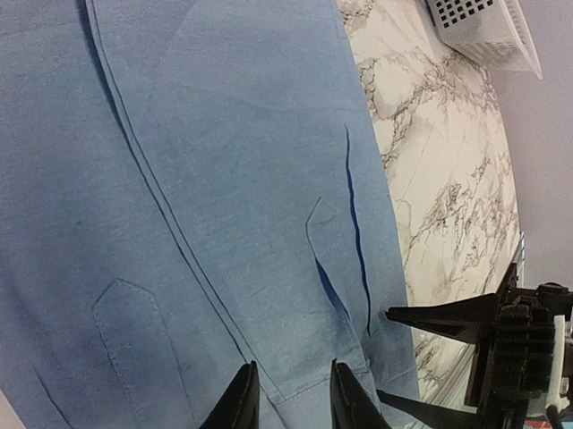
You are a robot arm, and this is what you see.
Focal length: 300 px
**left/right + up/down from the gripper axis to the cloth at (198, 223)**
Shift 1.7 in to the left and 1.2 in up.

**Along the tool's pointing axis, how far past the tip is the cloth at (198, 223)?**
2.2 in or so.

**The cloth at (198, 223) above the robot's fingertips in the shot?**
Yes.

